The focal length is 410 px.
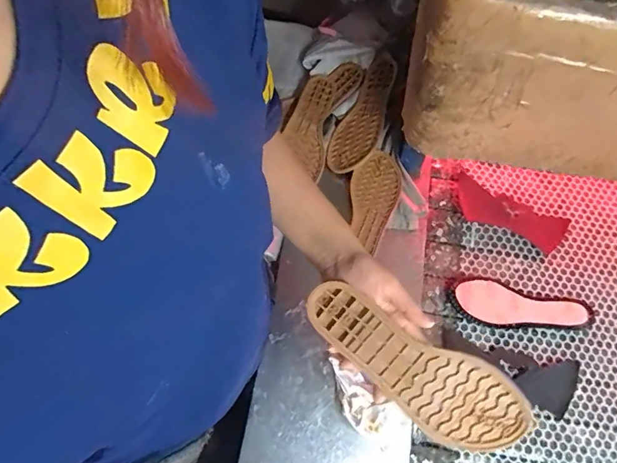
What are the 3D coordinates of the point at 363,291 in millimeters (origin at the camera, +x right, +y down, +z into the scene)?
(55, 60, 402)

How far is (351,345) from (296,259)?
280 mm

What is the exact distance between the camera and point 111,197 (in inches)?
8.34

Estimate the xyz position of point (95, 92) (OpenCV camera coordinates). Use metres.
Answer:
(-0.096, -0.063, 0.200)

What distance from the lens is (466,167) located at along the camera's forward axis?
76.5 centimetres

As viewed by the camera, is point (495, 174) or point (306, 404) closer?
point (306, 404)

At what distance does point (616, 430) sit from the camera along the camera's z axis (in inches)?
23.26

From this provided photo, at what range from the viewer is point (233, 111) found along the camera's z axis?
286mm

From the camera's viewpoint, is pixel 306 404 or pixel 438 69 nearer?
pixel 438 69

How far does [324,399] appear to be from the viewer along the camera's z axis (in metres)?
0.599

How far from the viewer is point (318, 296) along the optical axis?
0.415 meters

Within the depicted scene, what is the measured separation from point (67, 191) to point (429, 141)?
0.521 m

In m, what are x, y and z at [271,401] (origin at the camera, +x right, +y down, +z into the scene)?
(-0.051, 0.247, 0.595)

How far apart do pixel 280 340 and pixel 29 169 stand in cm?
49.2

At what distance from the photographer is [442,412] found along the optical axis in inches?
15.47

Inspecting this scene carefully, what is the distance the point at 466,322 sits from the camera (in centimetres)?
66.5

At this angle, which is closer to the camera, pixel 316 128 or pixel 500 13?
pixel 500 13

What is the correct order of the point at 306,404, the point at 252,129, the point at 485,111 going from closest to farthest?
the point at 252,129, the point at 485,111, the point at 306,404

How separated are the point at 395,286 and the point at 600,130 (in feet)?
1.216

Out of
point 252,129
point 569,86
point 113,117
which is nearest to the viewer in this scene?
point 113,117

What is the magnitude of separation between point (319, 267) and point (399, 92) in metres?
0.441

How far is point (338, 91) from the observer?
789mm

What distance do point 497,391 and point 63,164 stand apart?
0.400 metres
